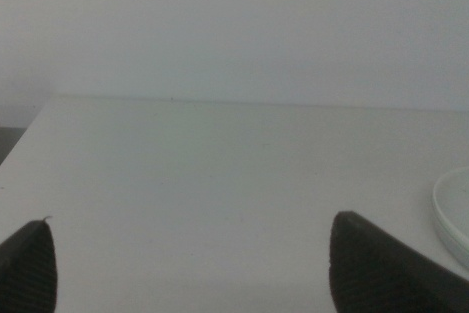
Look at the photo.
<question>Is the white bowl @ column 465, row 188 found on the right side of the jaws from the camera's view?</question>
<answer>Yep</answer>
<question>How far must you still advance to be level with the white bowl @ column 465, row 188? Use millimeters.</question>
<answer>292 mm</answer>
